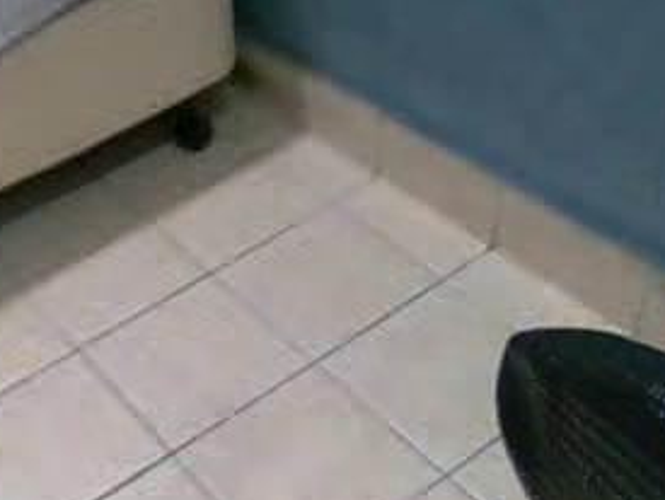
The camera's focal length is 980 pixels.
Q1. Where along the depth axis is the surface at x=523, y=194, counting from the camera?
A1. 104.7 centimeters

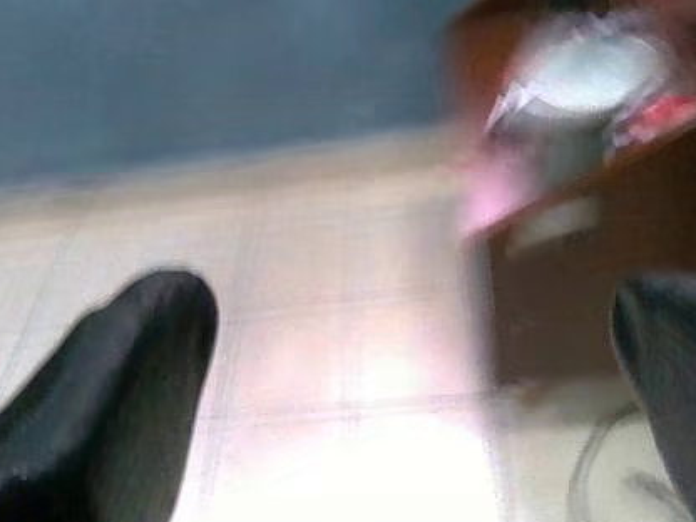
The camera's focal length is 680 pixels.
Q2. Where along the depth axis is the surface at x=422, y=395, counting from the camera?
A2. 90.0 centimeters

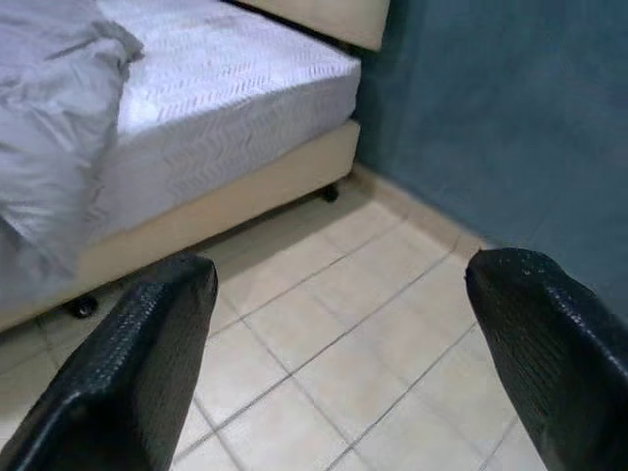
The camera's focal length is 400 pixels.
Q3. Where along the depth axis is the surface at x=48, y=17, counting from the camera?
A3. 89.9 centimeters

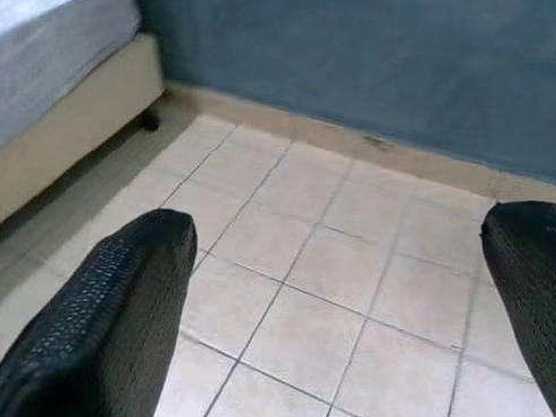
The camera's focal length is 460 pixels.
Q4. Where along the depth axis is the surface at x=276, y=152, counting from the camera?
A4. 122.9 centimeters

